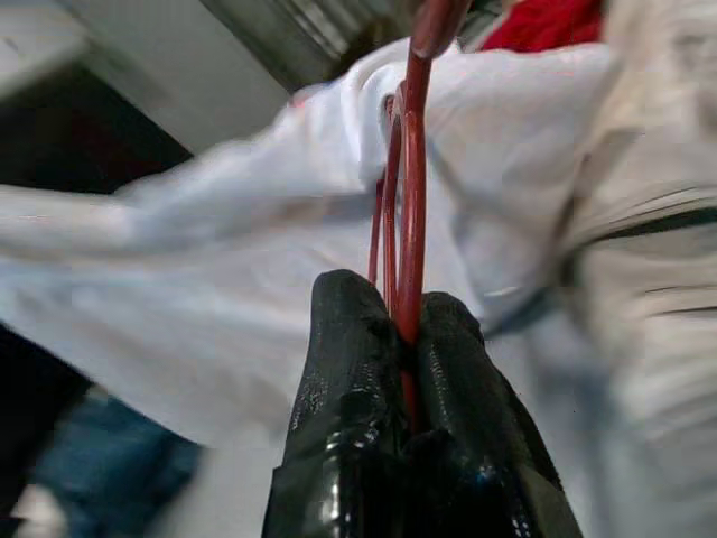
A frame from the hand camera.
When point (x=580, y=478) and point (x=106, y=501) are compared by camera distance, the farther is point (x=106, y=501).
The actual distance between point (x=545, y=351) and point (x=580, y=478) is close to 0.06 m.
In this image, the depth of point (x=108, y=480) is roughly 0.43 m.
From the viewpoint of this photo, point (x=643, y=210) is 0.17 m away.
Between point (x=469, y=328) and point (x=565, y=346), the one that lies farther from the camera is point (x=565, y=346).
Point (x=545, y=351) appears at a camera distance of 0.22 m.
